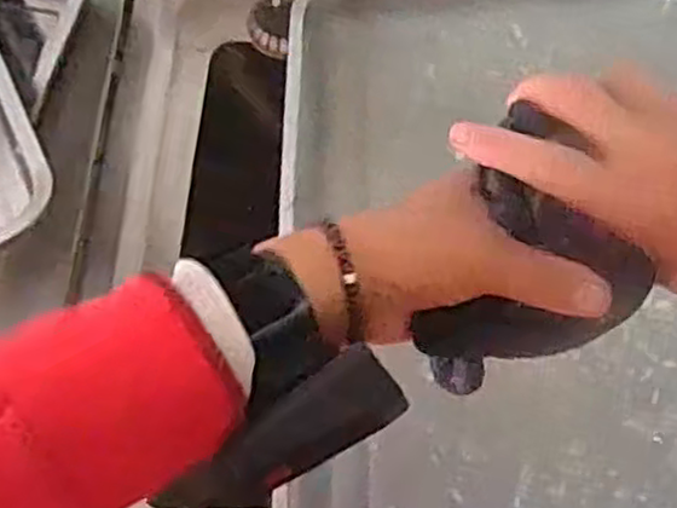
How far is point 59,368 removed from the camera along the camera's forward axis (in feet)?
1.030

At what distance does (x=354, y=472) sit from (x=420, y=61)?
343mm

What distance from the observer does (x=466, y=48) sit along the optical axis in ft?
2.314

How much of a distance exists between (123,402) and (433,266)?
131mm

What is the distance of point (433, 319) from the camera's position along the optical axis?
37.8 cm

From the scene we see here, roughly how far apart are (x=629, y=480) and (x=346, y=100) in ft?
1.283

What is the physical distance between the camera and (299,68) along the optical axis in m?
0.713

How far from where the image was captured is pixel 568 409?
22.50 inches

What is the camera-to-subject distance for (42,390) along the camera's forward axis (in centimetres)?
31.1

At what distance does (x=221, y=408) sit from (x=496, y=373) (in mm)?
303

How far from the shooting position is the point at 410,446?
0.598 meters

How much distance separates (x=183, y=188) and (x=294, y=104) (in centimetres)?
12.3

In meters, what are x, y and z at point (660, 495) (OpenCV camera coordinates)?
(0.224, 0.170, 0.532)

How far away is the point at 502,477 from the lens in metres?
0.573

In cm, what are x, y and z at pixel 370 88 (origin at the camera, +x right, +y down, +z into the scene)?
(3.3, -13.9, 72.0)

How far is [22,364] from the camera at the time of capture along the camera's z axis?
12.12 inches

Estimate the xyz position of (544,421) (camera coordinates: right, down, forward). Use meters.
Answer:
(0.150, 0.122, 0.575)
